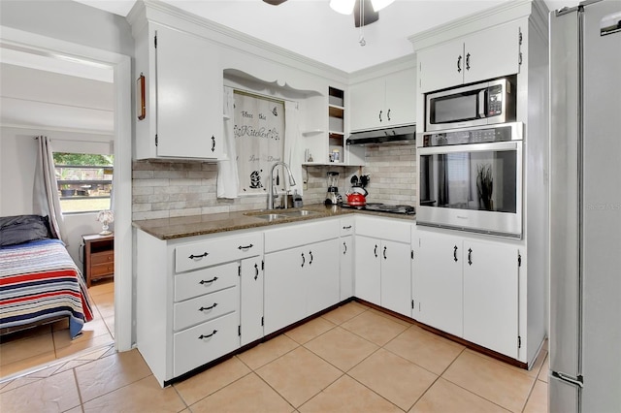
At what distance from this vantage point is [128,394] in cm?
189

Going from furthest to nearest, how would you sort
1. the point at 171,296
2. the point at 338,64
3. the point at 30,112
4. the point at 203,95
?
1. the point at 30,112
2. the point at 338,64
3. the point at 203,95
4. the point at 171,296

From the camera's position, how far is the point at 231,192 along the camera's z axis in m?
2.89

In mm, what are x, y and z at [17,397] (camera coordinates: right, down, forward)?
(-1746, 1144, 1873)

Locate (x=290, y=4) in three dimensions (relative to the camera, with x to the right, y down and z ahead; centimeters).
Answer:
(-13, -136, 211)

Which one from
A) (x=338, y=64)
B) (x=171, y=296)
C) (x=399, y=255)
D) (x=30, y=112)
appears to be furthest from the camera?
(x=30, y=112)

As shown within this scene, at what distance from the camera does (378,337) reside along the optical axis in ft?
8.30

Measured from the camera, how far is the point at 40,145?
4715 mm

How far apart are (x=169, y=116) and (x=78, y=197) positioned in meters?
4.20

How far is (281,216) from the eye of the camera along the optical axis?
3.00m

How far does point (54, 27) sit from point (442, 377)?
3357mm

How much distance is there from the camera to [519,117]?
205cm

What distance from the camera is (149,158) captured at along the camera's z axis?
2.18m

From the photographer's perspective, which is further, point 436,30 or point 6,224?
point 6,224

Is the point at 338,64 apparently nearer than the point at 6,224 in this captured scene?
Yes

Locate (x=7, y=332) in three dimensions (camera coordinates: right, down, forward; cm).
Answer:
(-244, 101, 252)

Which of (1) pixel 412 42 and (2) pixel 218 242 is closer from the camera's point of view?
(2) pixel 218 242

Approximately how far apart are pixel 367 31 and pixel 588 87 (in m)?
1.98

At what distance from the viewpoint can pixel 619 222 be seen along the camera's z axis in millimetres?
789

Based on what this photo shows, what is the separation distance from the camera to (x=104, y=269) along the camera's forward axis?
4.26 meters

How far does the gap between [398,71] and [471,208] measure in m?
1.62

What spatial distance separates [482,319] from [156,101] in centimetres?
275

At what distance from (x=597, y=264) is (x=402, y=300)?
6.73 ft
